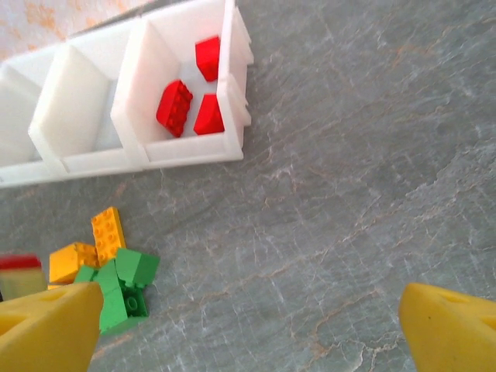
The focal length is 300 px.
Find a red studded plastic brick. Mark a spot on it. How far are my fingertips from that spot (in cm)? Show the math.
Where the fingertips would meet: pixel (252, 297), depth ≈ 9.3 cm
Red studded plastic brick: pixel (173, 108), depth ≈ 35.2 cm
Ahead = object depth - fingertip depth = 35.2 - 9.3 = 25.9 cm
Right of the fingertips ≈ -9.1 cm
Down from the fingertips ≈ -12.2 cm
Distance = √(ahead² + right² + down²) = √(25.9² + (-9.1)² + (-12.2)²) = 30.0 cm
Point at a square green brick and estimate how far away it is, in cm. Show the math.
Pixel: (135, 266)
Opposite edges: (116, 264), (154, 274)
Apparent span = √((154 - 116)² + (274 - 264)²) = 39 px
Real span ≈ 3.9 cm
Depth = focal length × real span / apparent span = 300 × 3.9 / 39 = 30.0 cm
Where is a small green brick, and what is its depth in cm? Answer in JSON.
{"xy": [87, 274], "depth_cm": 30.8}
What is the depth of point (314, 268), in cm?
26.8
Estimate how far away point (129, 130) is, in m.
0.316
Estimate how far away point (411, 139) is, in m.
0.281
